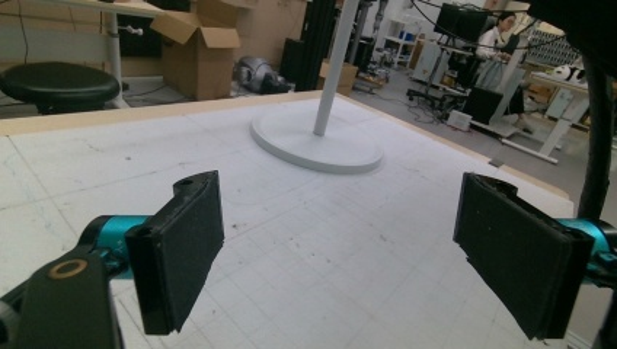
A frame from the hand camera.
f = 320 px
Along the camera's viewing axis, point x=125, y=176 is 31 cm out.
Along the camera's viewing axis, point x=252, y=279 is 24 cm out.
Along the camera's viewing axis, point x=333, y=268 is 27 cm out.
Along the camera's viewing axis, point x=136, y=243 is 6 cm out.
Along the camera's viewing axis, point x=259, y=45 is 302 cm out.
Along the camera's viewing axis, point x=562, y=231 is 7 cm out.
